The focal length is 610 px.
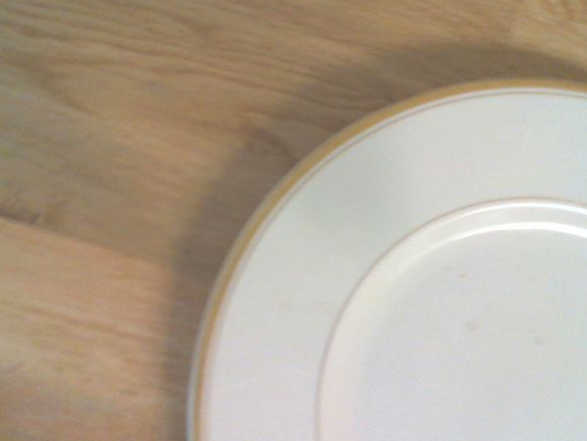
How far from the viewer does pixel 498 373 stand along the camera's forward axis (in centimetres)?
22.9

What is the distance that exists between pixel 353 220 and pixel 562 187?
3.17 inches

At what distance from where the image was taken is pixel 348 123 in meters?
0.244

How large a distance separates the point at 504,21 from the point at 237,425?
18.9 centimetres

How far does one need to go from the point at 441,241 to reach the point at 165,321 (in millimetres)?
109

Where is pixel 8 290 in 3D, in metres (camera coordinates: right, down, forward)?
(-0.106, 0.026, 0.229)

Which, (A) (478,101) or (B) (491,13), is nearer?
(A) (478,101)

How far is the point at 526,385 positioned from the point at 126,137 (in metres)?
0.179

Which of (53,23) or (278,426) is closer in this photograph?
(278,426)

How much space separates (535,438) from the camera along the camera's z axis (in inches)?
8.99

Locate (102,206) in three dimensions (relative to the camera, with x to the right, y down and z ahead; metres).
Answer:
(-0.073, -0.005, 0.234)

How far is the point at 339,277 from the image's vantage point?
0.720 ft

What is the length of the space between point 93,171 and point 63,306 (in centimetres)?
5.2

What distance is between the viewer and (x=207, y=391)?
0.673 feet

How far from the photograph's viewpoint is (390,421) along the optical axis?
0.737 feet

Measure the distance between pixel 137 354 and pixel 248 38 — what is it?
130 millimetres

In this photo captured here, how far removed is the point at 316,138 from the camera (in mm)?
242

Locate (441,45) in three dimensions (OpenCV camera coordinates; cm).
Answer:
(6.0, -7.1, 24.8)

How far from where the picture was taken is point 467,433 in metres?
0.226

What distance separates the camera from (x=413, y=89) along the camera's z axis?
246 mm
